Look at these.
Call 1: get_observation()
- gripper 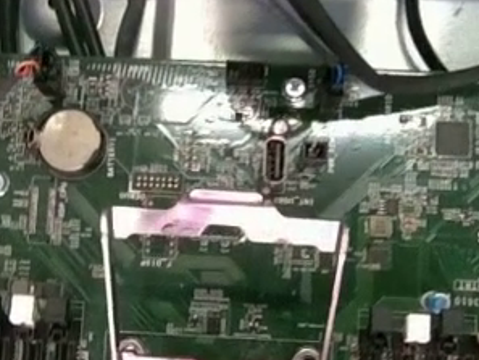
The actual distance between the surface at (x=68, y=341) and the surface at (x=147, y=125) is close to 7.4 cm.
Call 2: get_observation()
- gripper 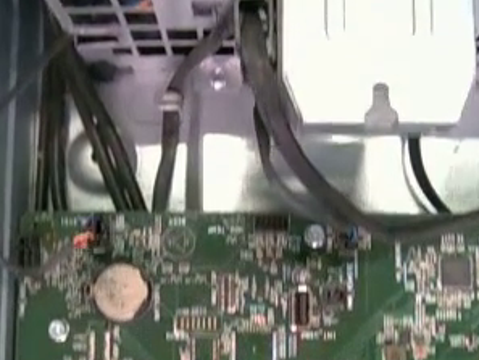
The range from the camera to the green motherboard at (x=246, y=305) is 23.3 cm.
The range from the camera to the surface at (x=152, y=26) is 23.4 cm.
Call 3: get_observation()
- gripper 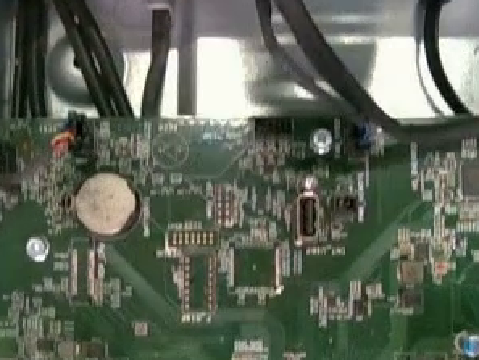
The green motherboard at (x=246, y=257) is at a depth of 21.0 cm.
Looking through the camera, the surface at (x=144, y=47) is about 24.3 cm away.
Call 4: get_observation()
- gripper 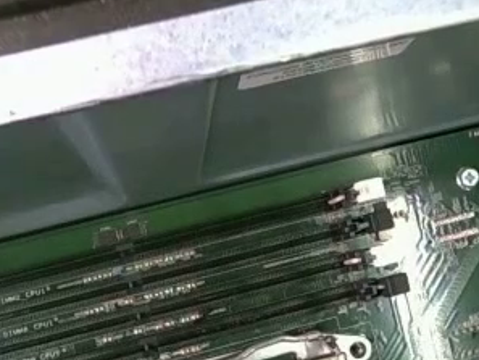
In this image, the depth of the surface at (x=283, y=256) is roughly 20.9 cm.
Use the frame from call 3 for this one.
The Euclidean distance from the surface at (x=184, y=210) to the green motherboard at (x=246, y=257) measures 2.6 cm.
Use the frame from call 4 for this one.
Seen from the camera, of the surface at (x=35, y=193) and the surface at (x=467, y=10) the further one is the surface at (x=35, y=193).
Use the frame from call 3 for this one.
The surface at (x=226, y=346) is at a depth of 20.5 cm.
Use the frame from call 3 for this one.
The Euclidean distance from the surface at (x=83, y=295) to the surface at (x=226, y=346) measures 5.0 cm.
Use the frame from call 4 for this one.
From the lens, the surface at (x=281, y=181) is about 21.3 cm away.
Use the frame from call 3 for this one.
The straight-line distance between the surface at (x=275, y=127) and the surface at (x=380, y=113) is 4.0 cm.
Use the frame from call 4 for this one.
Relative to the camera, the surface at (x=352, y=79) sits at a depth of 12.7 cm.
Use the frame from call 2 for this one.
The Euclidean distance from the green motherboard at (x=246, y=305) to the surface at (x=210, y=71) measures 9.5 cm.
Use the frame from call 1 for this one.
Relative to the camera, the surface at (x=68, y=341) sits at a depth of 19.3 cm.
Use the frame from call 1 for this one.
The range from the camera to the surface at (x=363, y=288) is 20.1 cm.
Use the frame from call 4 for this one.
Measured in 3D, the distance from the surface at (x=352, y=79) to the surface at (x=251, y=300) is 10.0 cm.
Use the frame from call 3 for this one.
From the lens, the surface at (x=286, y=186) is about 21.5 cm away.
